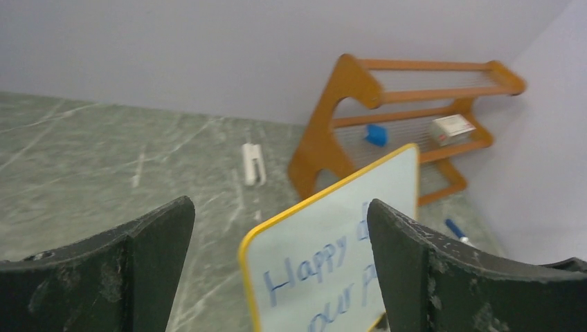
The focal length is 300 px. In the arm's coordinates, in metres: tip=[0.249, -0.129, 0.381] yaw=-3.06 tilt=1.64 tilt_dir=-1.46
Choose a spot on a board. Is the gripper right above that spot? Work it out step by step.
Board: at (312, 292)
Going straight down, the gripper lands: below the image
Offset right in the image ≈ 0.104 m
Offset up in the image ≈ 0.049 m
Image right, in the arm's axes = (cos(yaw), sin(yaw)) = (cos(-3.06), sin(-3.06)) = (-0.997, -0.082)
Image up, in the arm's axes = (-sin(yaw), cos(yaw)) = (0.082, -0.997)
Move = offset right * image right + offset up * image up = 0.104 * (-0.997, -0.082) + 0.049 * (0.082, -0.997) = (-0.100, -0.057) m
Target = tip + move = (0.249, -0.129) + (-0.100, -0.057) = (0.149, -0.186) m
Length of the move = sqrt((-0.100)^2 + (-0.057)^2) = 0.115 m
Lined up (within 0.02 m)? 0.115 >= 0.02, so no
